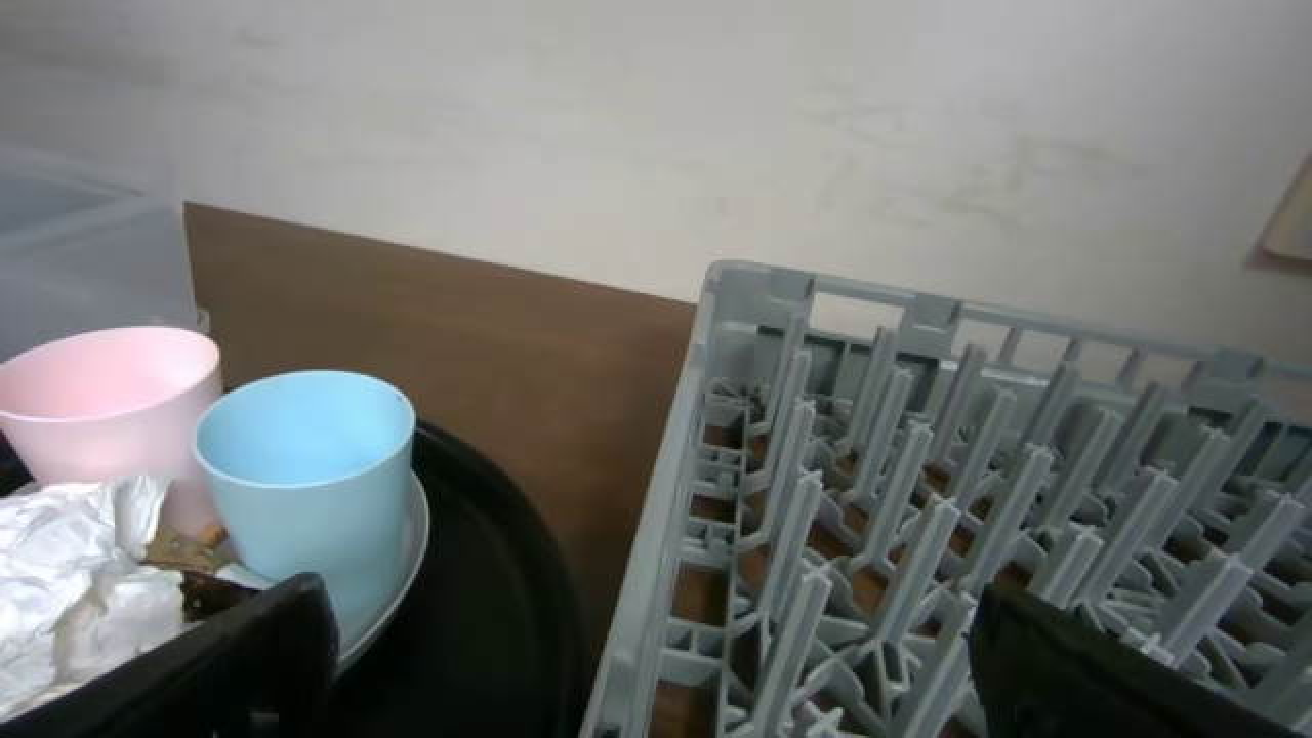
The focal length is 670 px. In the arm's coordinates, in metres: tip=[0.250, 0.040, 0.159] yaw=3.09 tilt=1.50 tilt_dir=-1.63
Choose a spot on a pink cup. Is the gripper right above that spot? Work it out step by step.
Pink cup: pixel (111, 390)
Going straight down, the gripper lands: below the image
Gap right in the image ≈ -0.230 m
Gap up in the image ≈ 0.185 m
Image right, in the arm's axes = (cos(yaw), sin(yaw)) = (cos(3.09), sin(3.09)) = (-0.999, 0.052)
Image up, in the arm's axes = (-sin(yaw), cos(yaw)) = (-0.052, -0.999)
Move = gap right · image right + gap up · image up = -0.230 · (-0.999, 0.052) + 0.185 · (-0.052, -0.999) = (0.220, -0.197) m
Goal = tip + move = (0.250, 0.040) + (0.220, -0.197) = (0.470, -0.157) m
Distance to move = √(0.220² + (-0.197)²) = 0.295 m
Lined up (within 0.02 m)? 0.295 ≥ 0.02, so no
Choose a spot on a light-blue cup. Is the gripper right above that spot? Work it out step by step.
Light-blue cup: pixel (308, 433)
Going straight down, the gripper lands: below the image
Gap right in the image ≈ -0.141 m
Gap up in the image ≈ 0.179 m
Image right, in the arm's axes = (cos(yaw), sin(yaw)) = (cos(3.09), sin(3.09)) = (-0.999, 0.052)
Image up, in the arm's axes = (-sin(yaw), cos(yaw)) = (-0.052, -0.999)
Move = gap right · image right + gap up · image up = -0.141 · (-0.999, 0.052) + 0.179 · (-0.052, -0.999) = (0.132, -0.186) m
Goal = tip + move = (0.250, 0.040) + (0.132, -0.186) = (0.382, -0.146) m
Distance to move = √(0.132² + (-0.186)²) = 0.228 m
Lined up (within 0.02 m)? 0.228 ≥ 0.02, so no
